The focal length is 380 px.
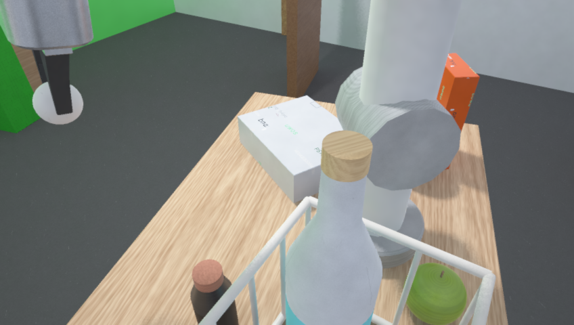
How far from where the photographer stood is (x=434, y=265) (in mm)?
444

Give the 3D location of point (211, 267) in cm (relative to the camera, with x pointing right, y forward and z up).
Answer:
(-7.6, 37.7, -10.5)

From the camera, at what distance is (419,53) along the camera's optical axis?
35.2cm

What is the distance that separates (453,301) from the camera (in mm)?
413

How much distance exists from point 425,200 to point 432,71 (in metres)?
0.30

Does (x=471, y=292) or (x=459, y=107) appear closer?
(x=471, y=292)

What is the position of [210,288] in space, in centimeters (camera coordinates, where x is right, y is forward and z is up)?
(-7.4, 36.7, -12.3)

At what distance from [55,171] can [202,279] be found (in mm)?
2139

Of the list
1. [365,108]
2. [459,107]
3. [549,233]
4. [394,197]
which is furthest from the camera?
[549,233]

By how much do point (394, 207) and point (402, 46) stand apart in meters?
0.21

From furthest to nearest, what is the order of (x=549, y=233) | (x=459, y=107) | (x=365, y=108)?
(x=549, y=233), (x=459, y=107), (x=365, y=108)

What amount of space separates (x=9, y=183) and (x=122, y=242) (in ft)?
2.84

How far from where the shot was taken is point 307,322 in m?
0.29

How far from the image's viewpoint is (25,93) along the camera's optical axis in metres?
2.43

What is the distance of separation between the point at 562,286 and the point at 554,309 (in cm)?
13.8

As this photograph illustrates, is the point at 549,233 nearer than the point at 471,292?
No

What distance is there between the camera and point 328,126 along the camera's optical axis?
0.68 m

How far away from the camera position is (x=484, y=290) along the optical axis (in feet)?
1.01

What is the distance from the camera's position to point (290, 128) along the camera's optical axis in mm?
675

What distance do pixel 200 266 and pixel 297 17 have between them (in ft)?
7.06

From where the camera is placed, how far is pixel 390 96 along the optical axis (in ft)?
1.26

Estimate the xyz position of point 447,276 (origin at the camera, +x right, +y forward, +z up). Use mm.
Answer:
(183, 427, -130)

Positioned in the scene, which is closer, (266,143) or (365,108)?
(365,108)
